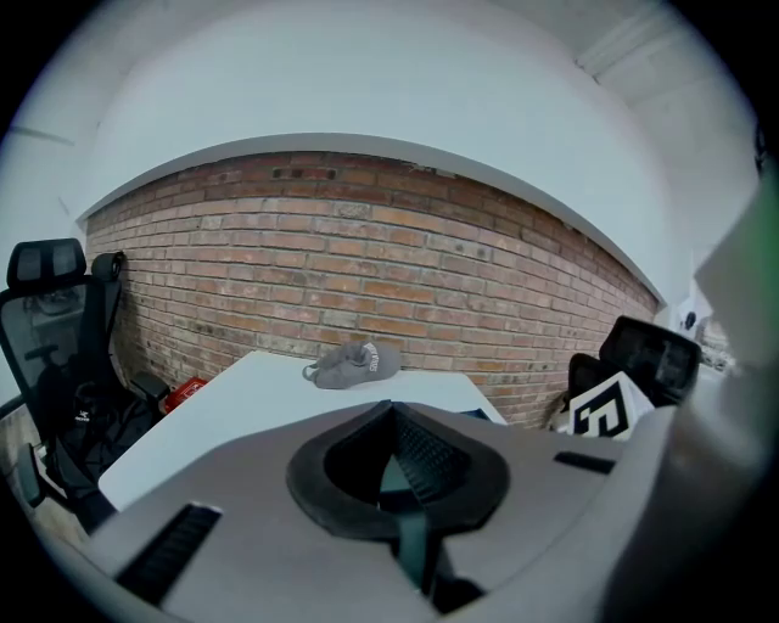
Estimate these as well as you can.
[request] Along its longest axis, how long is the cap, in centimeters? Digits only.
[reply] 28.7
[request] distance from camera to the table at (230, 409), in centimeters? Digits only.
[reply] 30.5
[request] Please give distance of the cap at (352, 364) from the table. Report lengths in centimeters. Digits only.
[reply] 31.5
